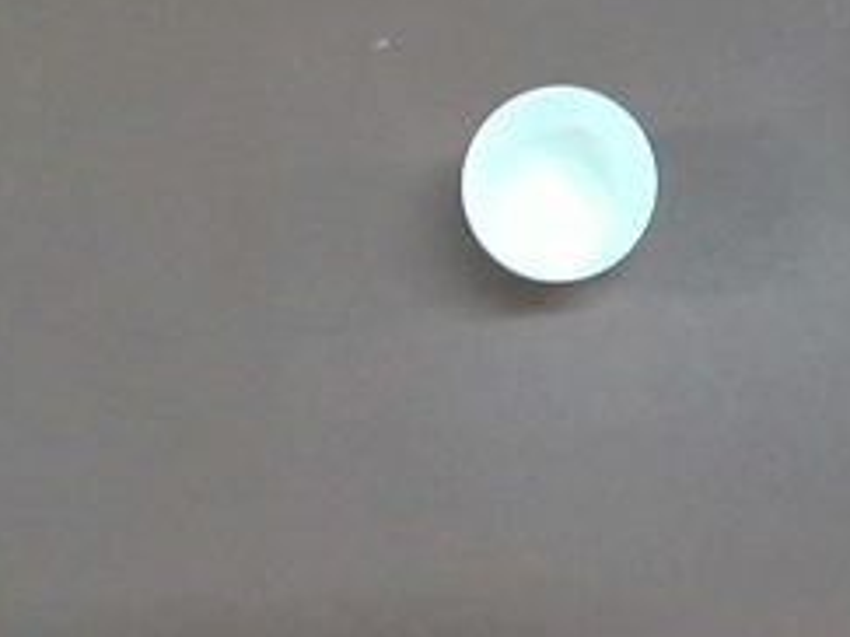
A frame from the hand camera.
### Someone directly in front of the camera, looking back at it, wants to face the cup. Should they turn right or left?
left

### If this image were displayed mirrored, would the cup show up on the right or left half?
left

